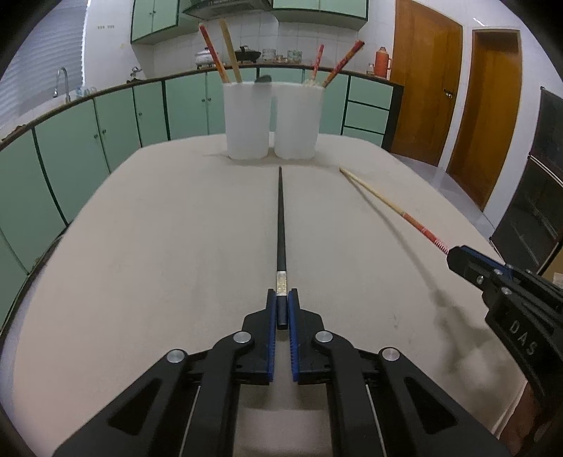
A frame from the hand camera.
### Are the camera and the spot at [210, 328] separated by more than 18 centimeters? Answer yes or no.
no

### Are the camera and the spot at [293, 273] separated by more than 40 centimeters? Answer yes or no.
no

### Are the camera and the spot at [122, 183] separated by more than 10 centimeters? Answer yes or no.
yes

